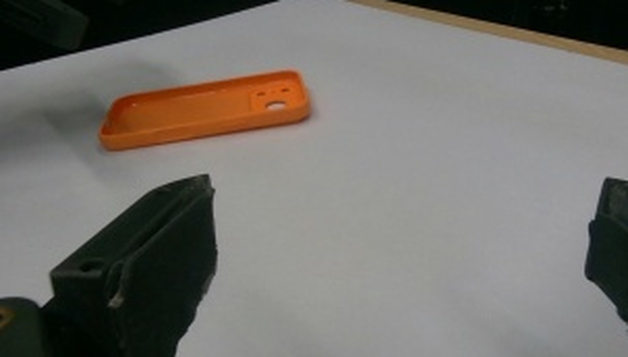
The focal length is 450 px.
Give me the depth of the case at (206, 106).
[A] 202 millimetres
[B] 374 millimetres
B

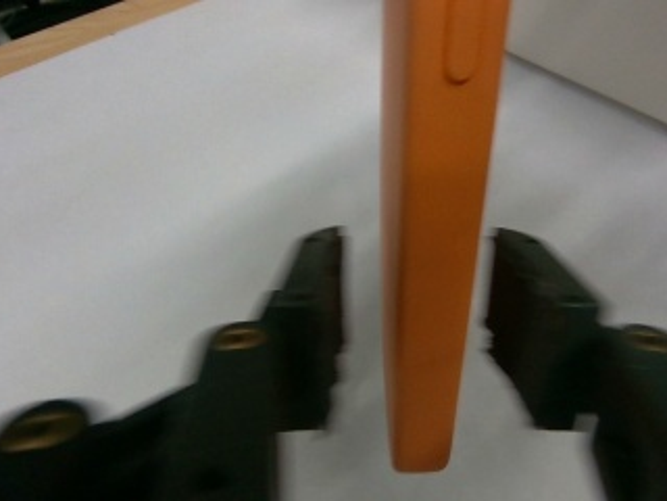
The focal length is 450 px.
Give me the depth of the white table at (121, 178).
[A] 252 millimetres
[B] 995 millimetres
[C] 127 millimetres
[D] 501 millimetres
A

